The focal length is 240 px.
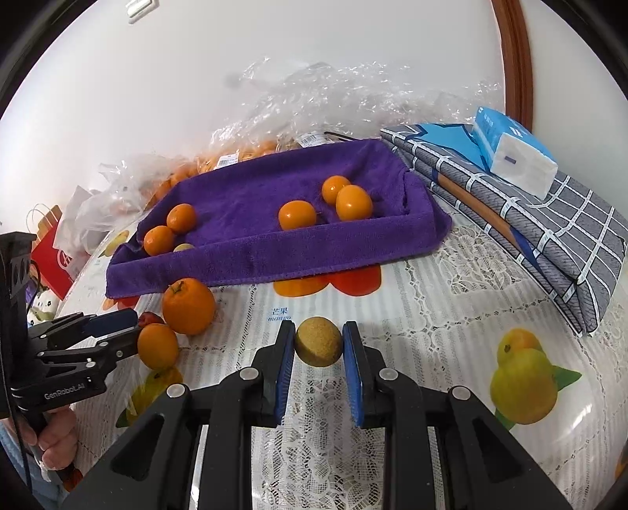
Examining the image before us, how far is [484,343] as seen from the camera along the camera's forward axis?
11.9cm

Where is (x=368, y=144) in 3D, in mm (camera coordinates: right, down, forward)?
(68, -166, 293)

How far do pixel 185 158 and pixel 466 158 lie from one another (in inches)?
21.26

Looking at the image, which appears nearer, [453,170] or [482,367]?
[482,367]

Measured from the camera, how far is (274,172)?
1.075 feet

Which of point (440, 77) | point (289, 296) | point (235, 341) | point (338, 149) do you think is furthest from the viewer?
point (440, 77)

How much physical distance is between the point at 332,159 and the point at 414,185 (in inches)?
6.06

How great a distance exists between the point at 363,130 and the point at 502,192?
265mm

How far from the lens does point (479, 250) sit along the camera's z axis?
0.173 metres

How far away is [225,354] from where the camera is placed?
15.0 cm

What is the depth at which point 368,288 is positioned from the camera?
0.556ft

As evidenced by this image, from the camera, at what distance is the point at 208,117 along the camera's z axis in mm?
410

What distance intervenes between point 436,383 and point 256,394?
97 mm

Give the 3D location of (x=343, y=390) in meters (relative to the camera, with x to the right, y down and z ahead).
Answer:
(0.014, 0.068, 0.121)

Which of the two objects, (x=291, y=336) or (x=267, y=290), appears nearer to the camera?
(x=291, y=336)

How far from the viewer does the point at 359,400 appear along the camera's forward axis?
7.2 centimetres

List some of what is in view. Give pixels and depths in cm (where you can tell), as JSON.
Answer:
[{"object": "folded grey checked cloth", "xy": [550, 224]}, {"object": "red paper bag", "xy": [50, 255]}, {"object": "tissue pack", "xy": [514, 153]}, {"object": "brownish-yellow round fruit", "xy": [318, 341], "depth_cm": 10.3}, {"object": "purple towel", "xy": [314, 255], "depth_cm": 17.5}]

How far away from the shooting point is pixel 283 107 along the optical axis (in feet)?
1.264
